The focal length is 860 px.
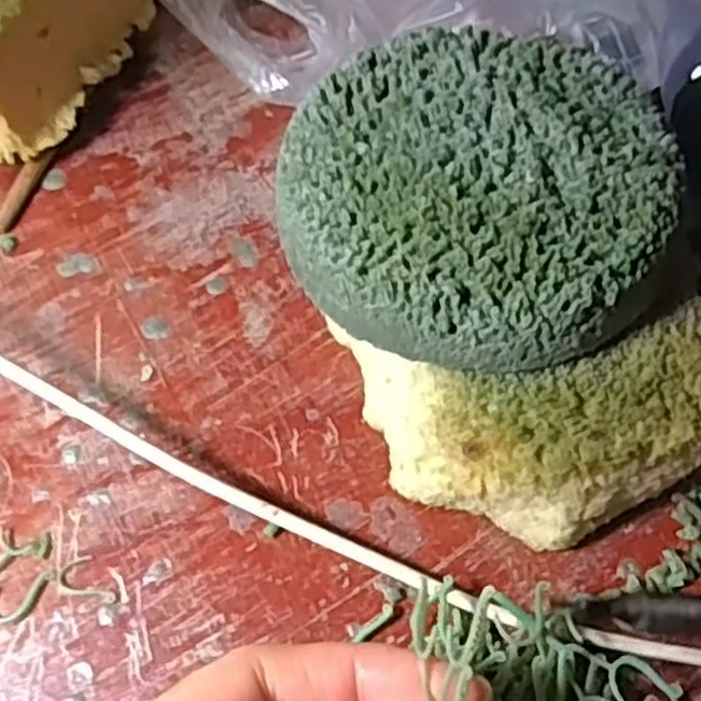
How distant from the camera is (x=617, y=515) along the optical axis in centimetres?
22.4

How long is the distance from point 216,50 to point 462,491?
0.19m

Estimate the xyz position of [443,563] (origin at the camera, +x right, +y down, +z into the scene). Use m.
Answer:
(0.025, 0.058, 0.228)

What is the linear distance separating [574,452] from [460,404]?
0.099 ft

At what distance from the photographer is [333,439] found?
24.9cm

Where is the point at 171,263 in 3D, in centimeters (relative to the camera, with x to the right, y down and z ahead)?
(-5.6, -2.7, 28.6)

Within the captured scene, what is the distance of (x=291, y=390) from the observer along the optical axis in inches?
10.19

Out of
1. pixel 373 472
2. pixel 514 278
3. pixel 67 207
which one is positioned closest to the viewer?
pixel 514 278

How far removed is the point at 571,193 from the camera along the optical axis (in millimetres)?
209

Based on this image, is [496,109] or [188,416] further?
[188,416]

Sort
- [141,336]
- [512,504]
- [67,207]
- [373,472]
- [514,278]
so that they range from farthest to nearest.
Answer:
[67,207] → [141,336] → [373,472] → [512,504] → [514,278]

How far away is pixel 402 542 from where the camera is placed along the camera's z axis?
0.23m

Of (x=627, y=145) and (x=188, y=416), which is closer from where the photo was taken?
(x=627, y=145)

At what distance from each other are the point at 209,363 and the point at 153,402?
0.065ft

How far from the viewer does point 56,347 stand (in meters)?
0.27

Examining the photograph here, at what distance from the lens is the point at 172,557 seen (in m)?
0.23

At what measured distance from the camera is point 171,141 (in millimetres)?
314

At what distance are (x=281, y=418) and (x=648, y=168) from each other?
0.401ft

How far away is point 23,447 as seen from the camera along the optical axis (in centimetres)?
25.5

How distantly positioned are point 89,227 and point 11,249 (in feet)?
0.08

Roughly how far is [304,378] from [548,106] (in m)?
0.10

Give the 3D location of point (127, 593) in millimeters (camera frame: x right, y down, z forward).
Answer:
(-58, 65, 230)
